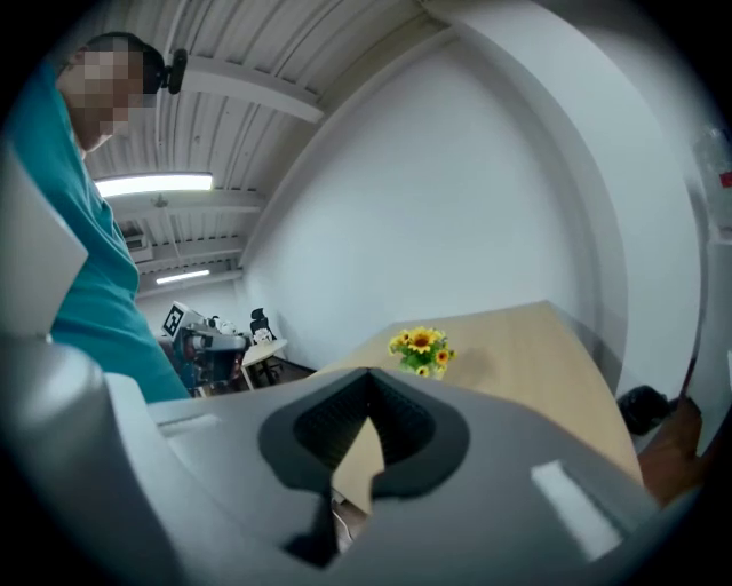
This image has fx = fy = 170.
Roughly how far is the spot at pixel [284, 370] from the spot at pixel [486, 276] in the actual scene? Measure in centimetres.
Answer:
357.6 centimetres
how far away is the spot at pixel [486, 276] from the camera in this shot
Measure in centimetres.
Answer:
82.3 centimetres
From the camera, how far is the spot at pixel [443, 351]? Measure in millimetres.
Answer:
371 millimetres
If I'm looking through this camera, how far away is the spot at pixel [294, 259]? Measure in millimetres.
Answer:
2092 millimetres
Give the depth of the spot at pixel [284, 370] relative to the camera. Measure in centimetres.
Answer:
300.7 centimetres
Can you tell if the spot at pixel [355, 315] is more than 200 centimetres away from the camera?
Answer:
No
